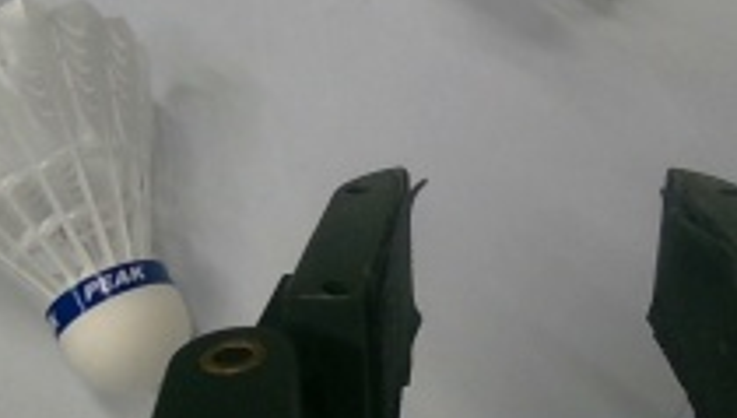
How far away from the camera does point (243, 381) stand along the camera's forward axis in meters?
0.071

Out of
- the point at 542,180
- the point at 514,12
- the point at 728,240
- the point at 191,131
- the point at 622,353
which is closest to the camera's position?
the point at 728,240

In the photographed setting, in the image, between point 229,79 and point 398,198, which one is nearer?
point 398,198

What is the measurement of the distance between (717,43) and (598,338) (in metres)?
0.071

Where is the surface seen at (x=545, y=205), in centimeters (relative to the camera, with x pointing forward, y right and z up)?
(15.9, 3.8, 0.1)

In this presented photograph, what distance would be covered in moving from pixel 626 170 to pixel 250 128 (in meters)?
0.095

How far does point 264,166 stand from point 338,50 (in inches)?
1.40

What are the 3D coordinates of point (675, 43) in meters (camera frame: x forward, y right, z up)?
(0.163, 0.068, 0.037)

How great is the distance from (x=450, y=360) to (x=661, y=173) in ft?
0.190

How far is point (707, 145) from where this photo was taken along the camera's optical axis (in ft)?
0.494

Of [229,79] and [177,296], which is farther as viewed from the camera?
[229,79]

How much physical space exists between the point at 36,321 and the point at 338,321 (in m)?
0.147

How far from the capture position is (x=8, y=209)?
0.540ft

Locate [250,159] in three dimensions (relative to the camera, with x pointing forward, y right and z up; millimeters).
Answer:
(195, -28, 12)

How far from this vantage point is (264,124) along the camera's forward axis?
198 mm

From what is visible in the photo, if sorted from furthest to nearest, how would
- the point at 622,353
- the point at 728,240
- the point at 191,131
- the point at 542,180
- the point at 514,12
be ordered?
the point at 191,131
the point at 514,12
the point at 542,180
the point at 622,353
the point at 728,240

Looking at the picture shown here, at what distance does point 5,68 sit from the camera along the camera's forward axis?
0.538 feet

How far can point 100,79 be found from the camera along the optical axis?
0.174m

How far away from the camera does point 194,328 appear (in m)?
0.181

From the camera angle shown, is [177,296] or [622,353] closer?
[622,353]

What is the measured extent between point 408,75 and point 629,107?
5.5cm

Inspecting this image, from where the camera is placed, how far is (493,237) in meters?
0.161

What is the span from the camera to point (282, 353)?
7.4cm
